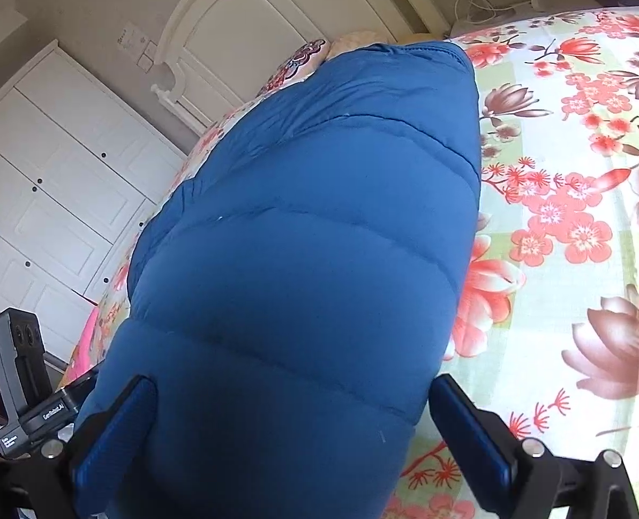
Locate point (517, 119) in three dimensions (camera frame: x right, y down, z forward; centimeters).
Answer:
(15.2, -10.9, 20.5)

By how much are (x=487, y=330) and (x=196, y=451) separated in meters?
0.138

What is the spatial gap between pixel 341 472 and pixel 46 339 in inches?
85.03

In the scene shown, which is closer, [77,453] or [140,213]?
[77,453]

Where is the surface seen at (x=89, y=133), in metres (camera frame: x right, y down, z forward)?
(-1.441, -0.851, 1.646)

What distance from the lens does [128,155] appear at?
183.8 cm

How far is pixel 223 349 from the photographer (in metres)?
0.100

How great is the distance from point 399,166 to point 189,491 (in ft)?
0.476

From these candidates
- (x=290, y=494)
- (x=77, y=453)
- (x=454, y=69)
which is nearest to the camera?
(x=77, y=453)

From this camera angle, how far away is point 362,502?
3.46 inches

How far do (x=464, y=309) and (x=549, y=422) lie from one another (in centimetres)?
7.5

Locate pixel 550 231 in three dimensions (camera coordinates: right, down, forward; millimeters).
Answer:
(125, -18, 147)

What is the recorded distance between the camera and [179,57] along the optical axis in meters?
1.311

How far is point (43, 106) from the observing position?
139.5 cm

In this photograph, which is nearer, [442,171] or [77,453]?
[77,453]

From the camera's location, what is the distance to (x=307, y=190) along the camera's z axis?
0.125 m

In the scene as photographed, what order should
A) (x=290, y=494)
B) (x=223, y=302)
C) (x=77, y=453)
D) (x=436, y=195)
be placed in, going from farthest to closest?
1. (x=436, y=195)
2. (x=223, y=302)
3. (x=290, y=494)
4. (x=77, y=453)

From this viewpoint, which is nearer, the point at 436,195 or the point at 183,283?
the point at 183,283

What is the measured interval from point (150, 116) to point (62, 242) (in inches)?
39.77

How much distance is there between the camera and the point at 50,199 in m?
1.487

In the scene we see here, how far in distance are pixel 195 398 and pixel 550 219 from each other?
188 millimetres

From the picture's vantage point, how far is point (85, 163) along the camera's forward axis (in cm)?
164.3

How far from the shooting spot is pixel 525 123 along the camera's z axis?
0.649ft
